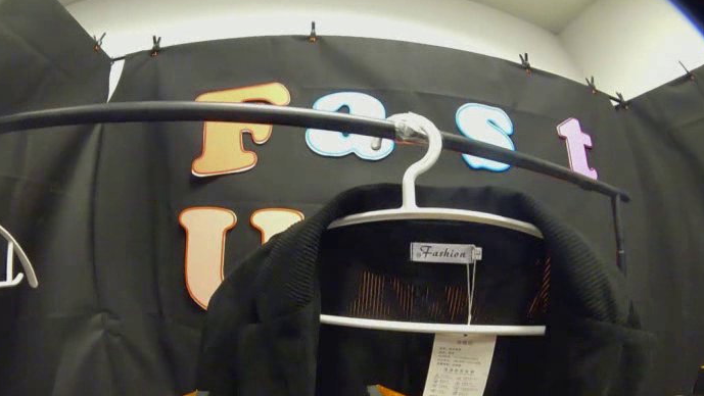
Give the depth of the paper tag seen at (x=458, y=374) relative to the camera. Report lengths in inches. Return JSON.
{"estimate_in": 8.2}
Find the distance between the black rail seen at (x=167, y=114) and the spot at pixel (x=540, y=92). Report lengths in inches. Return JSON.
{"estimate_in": 49.1}
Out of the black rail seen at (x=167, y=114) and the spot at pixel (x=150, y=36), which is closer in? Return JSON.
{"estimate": "black rail seen at (x=167, y=114)"}
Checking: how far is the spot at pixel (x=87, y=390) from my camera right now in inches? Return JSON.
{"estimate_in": 20.6}
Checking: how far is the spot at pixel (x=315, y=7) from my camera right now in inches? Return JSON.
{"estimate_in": 43.6}
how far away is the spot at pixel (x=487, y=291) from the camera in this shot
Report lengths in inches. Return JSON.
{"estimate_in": 9.1}
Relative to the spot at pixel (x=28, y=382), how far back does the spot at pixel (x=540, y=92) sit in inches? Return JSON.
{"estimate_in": 26.6}
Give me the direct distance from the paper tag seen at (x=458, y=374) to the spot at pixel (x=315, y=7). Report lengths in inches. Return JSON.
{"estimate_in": 54.2}
